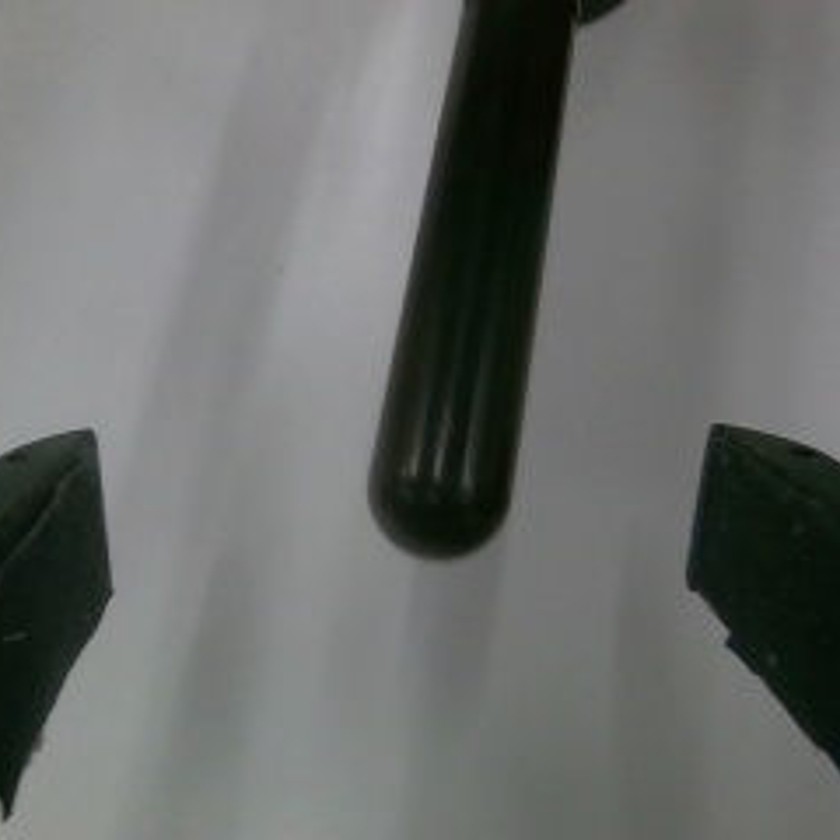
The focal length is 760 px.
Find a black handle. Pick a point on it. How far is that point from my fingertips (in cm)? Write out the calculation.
Where the fingertips would meet: at (391, 471), depth ≈ 11.4 cm
Black handle: at (463, 358), depth ≈ 9.1 cm
Forward = object depth − fingertip depth = 9.1 − 11.4 = -2.3 cm
Right of the fingertips ≈ 0.7 cm
Down from the fingertips ≈ -1.5 cm
Straight-line distance = √(forward² + right² + down²) = √((-2.3)² + 0.7² + (-1.5)²) = 2.8 cm
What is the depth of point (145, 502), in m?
0.156
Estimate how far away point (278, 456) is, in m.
0.159
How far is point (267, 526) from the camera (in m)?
0.156
